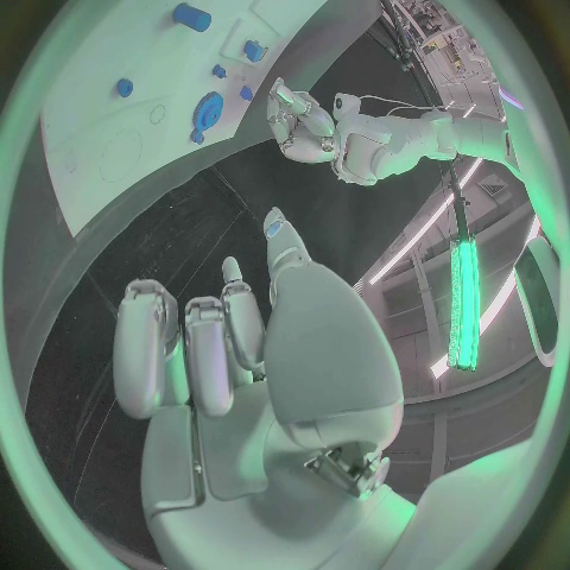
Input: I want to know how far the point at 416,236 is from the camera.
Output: 180.2 centimeters
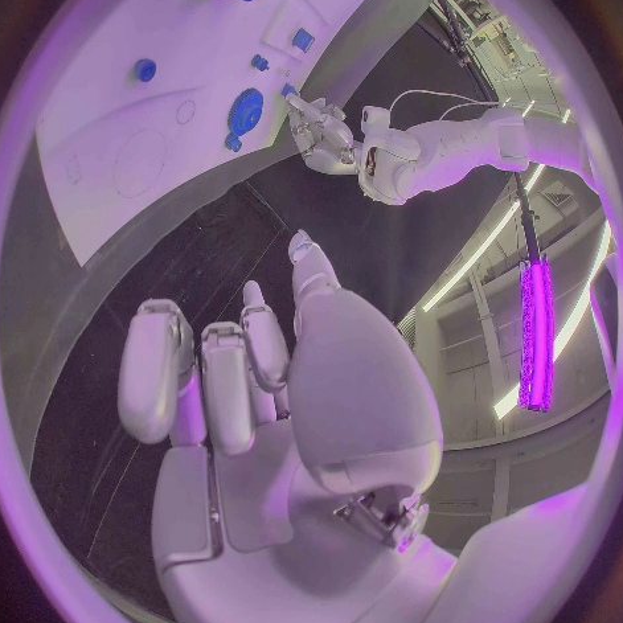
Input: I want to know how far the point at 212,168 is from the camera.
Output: 22.2 centimeters
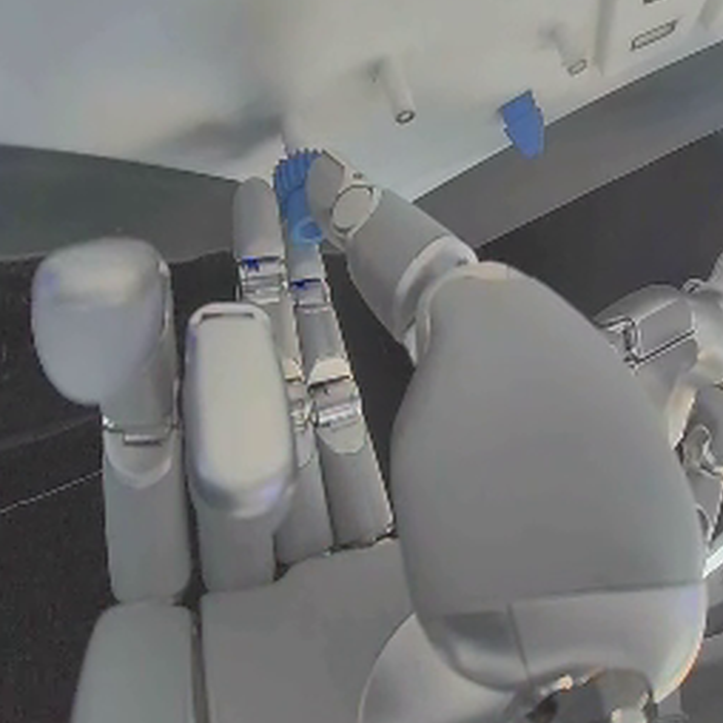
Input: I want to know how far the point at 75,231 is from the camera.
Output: 13.6 centimeters
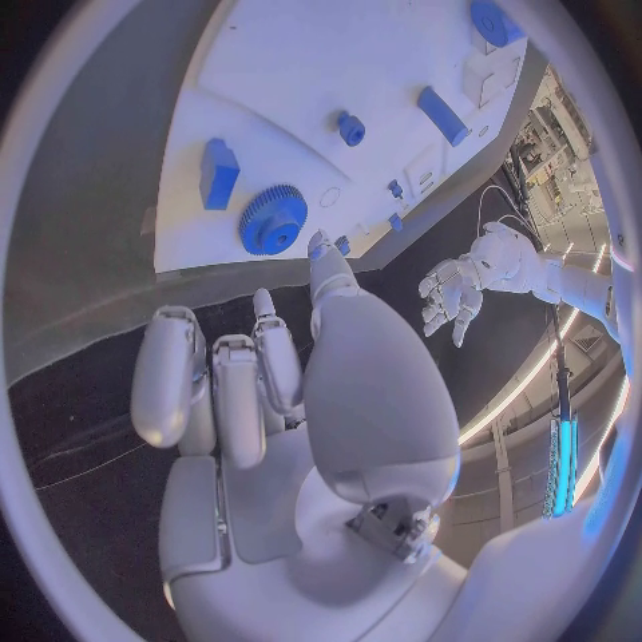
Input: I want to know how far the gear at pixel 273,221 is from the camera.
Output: 12.4 centimeters
